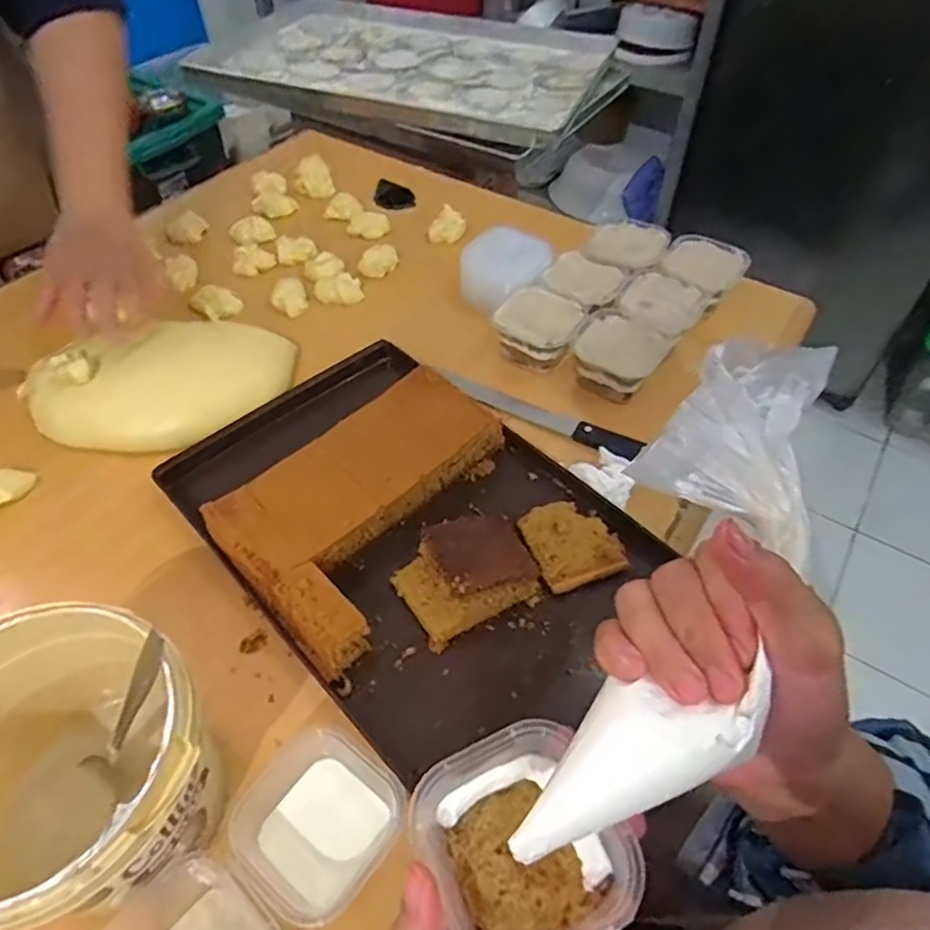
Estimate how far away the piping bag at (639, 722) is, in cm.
24.9
